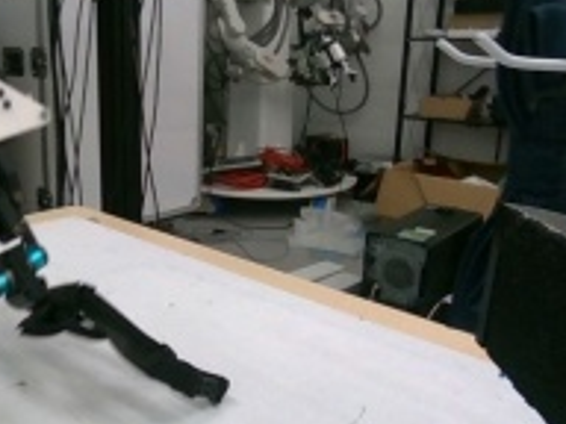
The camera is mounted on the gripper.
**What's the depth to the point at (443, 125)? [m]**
Around 3.421m.

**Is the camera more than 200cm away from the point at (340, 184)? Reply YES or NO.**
YES.

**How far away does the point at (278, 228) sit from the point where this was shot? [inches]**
Around 117.3in.

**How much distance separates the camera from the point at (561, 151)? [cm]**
Around 22.6cm.

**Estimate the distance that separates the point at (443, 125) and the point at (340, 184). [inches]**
Around 23.6in.

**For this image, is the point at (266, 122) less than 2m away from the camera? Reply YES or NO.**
NO.

